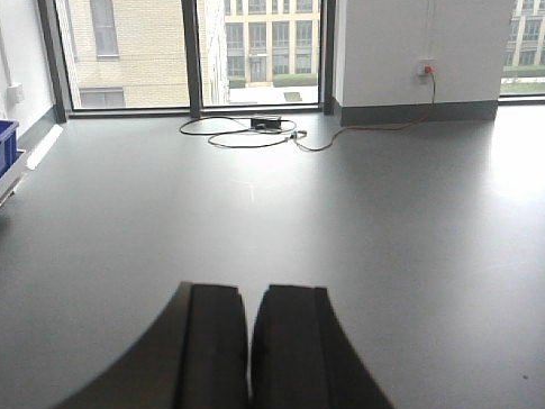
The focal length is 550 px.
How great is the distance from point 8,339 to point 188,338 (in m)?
1.612

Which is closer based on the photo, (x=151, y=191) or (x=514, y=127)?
(x=151, y=191)

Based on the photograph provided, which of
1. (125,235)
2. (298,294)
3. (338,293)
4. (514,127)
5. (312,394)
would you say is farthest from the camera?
(514,127)

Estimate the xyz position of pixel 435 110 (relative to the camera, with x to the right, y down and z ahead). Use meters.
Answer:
(0.882, -0.510, 3.098)

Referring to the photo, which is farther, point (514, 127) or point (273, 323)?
point (514, 127)

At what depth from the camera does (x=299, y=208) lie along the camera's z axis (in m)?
2.233

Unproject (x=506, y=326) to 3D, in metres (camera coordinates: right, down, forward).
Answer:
(0.650, 0.341, 1.615)

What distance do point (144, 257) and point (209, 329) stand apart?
1841mm

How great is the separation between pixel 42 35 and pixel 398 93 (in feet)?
6.413

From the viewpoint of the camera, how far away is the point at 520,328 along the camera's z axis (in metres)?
1.606

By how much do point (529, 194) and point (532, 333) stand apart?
2.879 feet

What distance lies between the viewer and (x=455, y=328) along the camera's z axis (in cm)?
160.4

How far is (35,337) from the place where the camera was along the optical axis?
1512mm

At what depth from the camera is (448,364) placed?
1480 millimetres

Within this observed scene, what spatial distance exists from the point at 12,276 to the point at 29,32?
1577mm

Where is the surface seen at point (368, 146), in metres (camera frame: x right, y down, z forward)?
(0.477, -0.289, 2.823)

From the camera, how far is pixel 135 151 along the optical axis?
2786 mm

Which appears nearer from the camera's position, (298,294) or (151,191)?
(298,294)

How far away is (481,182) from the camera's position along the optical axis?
95.43 inches

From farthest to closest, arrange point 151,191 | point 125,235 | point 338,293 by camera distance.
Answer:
1. point 151,191
2. point 125,235
3. point 338,293

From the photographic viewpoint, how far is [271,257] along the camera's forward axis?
6.239 ft

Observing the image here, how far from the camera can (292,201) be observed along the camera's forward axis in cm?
228.4

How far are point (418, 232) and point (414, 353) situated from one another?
2.144 feet
